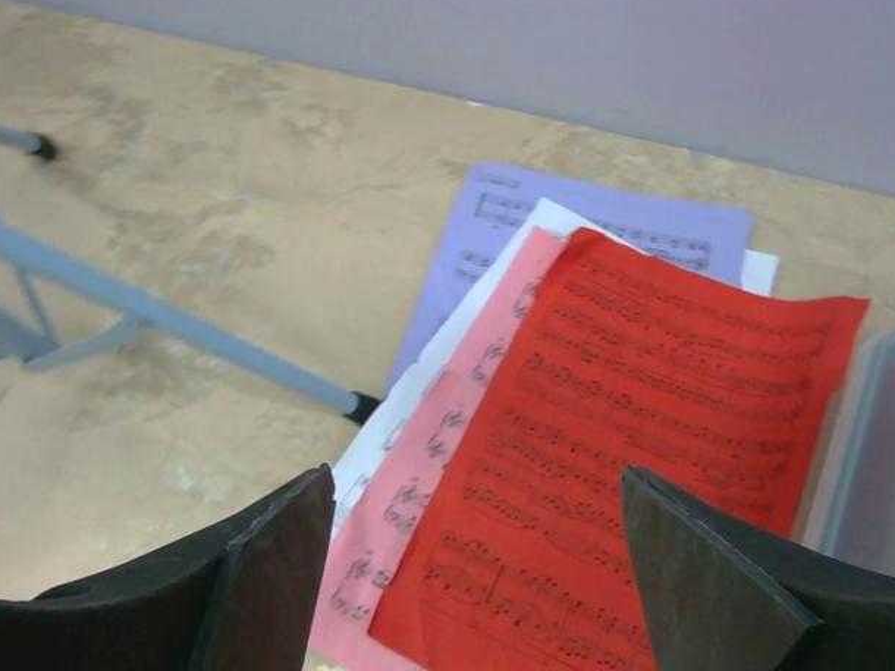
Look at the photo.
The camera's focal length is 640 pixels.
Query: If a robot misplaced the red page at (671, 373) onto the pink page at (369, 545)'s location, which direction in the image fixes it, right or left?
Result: Right.
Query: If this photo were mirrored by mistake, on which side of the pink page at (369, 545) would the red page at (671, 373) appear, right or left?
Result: Left.
